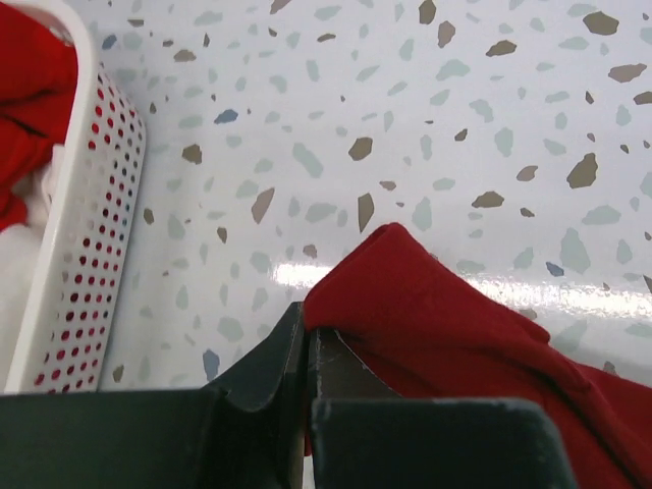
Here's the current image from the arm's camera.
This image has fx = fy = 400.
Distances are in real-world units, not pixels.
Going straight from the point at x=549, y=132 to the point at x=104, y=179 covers 28.8 cm.
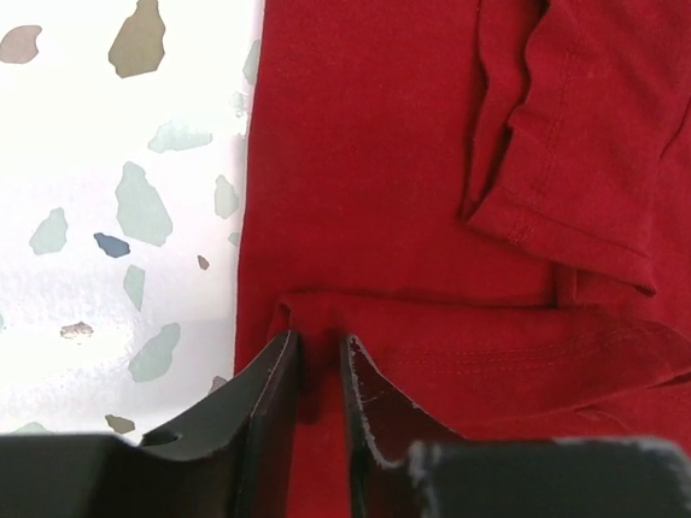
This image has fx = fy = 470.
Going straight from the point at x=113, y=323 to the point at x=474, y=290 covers 12.7 cm.
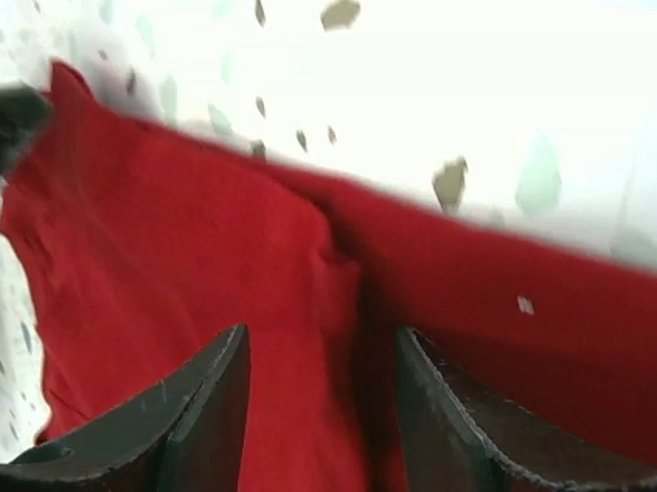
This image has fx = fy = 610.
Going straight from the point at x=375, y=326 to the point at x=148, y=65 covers 13.3 cm.
